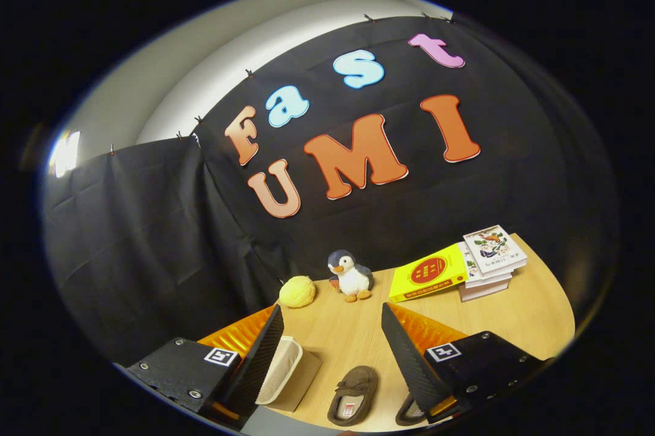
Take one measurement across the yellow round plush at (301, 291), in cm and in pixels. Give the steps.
Actual size ~ 14.5 cm
Opposite edges: (279, 291), (315, 291)
Size in pixels = 315 - 279 = 36 px
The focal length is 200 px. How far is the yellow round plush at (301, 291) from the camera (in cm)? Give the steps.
Distance from the camera = focal length * actual size / size in pixels = 200 * 14.5 / 36 = 80.6 cm
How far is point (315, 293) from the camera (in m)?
0.83
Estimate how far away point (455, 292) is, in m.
0.49
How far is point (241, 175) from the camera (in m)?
1.04
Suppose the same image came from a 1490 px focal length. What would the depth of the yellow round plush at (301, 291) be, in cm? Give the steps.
Distance from the camera = focal length * actual size / size in pixels = 1490 * 14.5 / 36 = 600.1 cm
